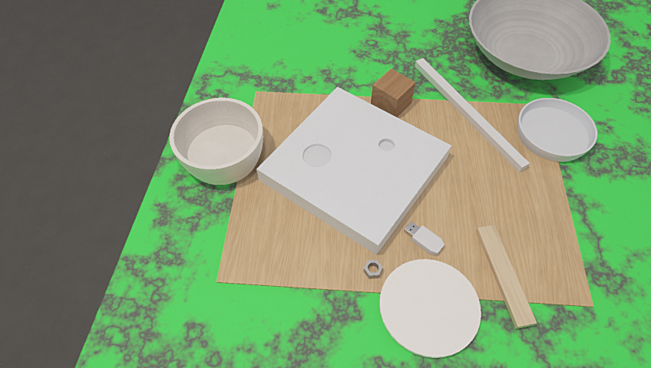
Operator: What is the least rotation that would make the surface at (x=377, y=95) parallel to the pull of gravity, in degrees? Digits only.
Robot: 0
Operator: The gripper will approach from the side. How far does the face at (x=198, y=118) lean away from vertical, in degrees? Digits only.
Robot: 9
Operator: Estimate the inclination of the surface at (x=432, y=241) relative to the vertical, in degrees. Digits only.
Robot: 90
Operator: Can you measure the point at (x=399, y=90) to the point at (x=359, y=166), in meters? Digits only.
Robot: 0.111
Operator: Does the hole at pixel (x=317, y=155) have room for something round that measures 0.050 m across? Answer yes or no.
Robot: No
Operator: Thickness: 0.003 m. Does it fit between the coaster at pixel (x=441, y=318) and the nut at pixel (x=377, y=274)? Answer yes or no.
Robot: Yes
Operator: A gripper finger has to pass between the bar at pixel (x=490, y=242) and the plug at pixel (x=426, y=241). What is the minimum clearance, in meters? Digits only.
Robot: 0.039
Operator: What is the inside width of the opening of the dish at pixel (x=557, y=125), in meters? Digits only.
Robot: 0.083
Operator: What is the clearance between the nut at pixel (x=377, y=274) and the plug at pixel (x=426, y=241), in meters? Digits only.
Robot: 0.045
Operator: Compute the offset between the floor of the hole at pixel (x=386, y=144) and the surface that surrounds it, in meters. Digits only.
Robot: 0.006
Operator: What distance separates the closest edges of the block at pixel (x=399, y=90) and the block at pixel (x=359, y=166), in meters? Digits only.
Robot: 0.012
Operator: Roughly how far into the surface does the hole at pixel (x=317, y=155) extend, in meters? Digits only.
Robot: 0.004
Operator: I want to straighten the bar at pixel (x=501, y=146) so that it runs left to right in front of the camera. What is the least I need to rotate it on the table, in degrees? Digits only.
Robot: 60
